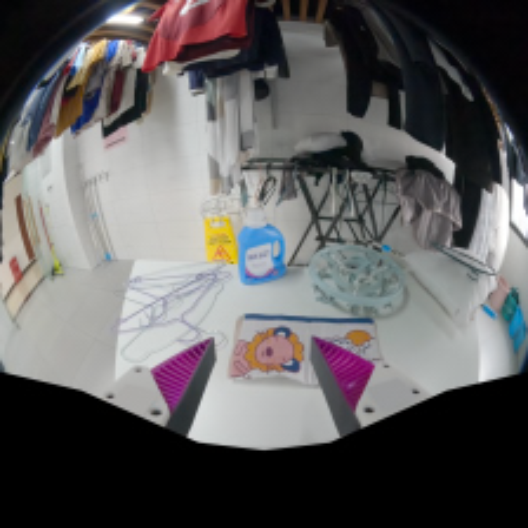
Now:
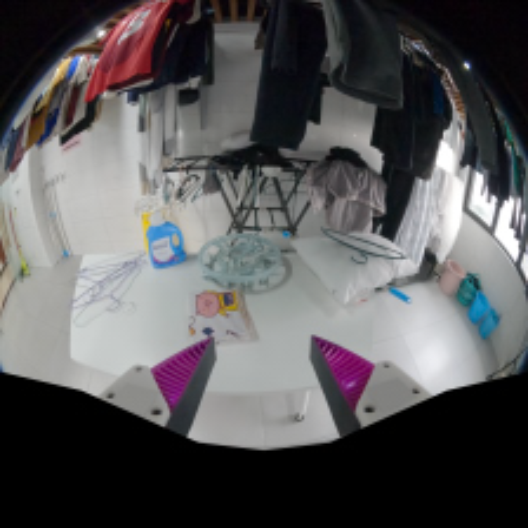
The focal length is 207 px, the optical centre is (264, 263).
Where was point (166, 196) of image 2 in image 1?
[243, 198]
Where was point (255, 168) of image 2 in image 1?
[344, 173]
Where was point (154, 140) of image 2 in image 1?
[229, 130]
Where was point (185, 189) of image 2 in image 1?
[267, 190]
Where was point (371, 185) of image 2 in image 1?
[450, 197]
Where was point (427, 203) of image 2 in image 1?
[488, 217]
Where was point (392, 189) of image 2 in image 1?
[465, 202]
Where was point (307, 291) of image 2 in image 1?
[428, 313]
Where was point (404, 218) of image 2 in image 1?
[474, 232]
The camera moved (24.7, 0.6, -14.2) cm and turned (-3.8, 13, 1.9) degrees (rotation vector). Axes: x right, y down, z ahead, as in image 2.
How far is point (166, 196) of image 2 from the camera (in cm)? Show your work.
Same point in image 1: (243, 198)
Lens distortion: too large to triangulate
Estimated depth ≈ 110.0 cm
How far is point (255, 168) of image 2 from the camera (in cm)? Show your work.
Same point in image 1: (344, 173)
Lens distortion: too large to triangulate
Estimated depth ≈ 117.5 cm
